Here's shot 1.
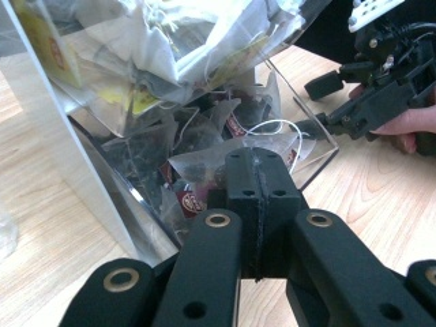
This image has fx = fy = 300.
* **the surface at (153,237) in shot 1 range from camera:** 16.7 cm
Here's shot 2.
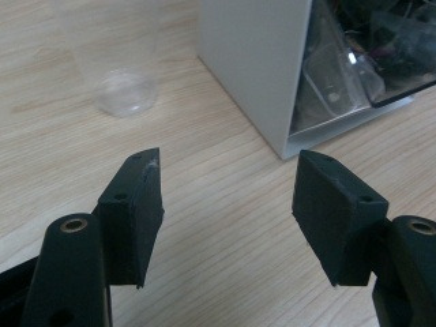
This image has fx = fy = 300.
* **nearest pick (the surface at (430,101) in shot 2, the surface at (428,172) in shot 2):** the surface at (428,172) in shot 2
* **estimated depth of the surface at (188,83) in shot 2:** 23.9 cm
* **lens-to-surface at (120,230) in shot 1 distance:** 19.4 cm
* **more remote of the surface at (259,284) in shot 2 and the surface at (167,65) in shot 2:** the surface at (167,65) in shot 2
